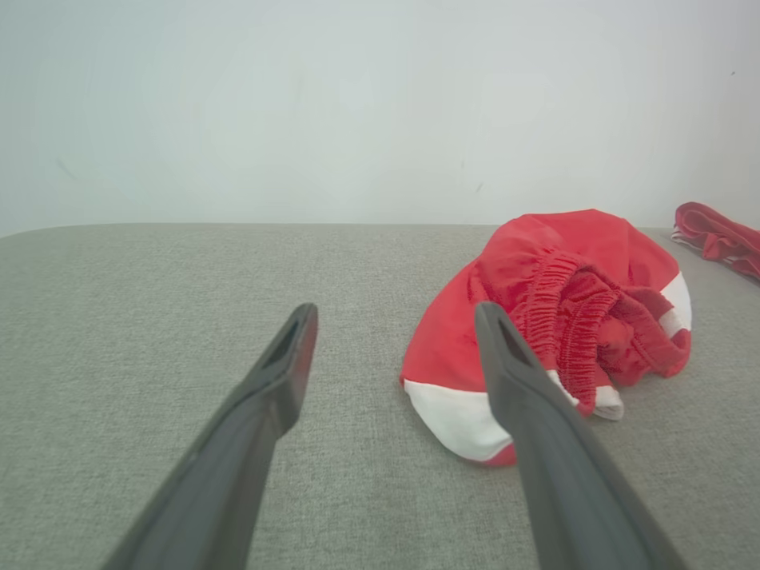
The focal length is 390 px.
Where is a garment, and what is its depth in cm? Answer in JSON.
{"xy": [623, 255], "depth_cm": 29.3}
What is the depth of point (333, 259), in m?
0.348
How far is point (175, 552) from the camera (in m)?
0.053
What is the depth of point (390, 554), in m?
0.160
